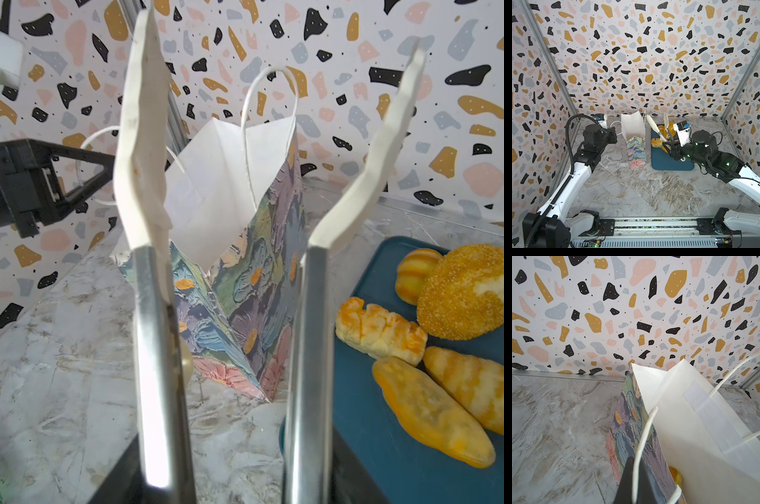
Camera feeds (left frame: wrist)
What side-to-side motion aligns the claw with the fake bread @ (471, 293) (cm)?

28.3 to the right

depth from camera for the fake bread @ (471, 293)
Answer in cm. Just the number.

36.4

